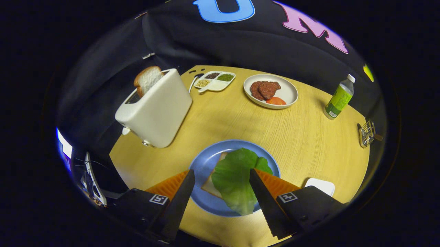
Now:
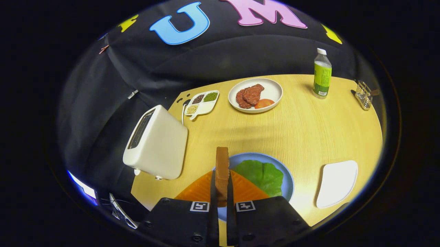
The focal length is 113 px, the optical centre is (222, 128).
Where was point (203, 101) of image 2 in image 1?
[217, 78]
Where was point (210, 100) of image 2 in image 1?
[224, 80]
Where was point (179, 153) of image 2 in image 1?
[176, 123]
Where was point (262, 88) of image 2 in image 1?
[279, 87]
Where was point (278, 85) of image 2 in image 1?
[295, 90]
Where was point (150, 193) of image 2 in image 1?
[130, 159]
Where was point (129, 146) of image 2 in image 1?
[127, 102]
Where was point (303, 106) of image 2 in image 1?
[310, 117]
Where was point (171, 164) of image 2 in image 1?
[163, 131]
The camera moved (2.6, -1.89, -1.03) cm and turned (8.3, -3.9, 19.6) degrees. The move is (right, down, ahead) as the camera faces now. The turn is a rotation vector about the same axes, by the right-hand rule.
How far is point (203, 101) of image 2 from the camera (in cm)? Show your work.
In image 1: (217, 78)
Lens distortion: too large to triangulate
Estimated depth ≈ 48.8 cm
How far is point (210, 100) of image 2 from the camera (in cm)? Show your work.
In image 1: (224, 80)
Lens distortion: too large to triangulate
Estimated depth ≈ 46.2 cm
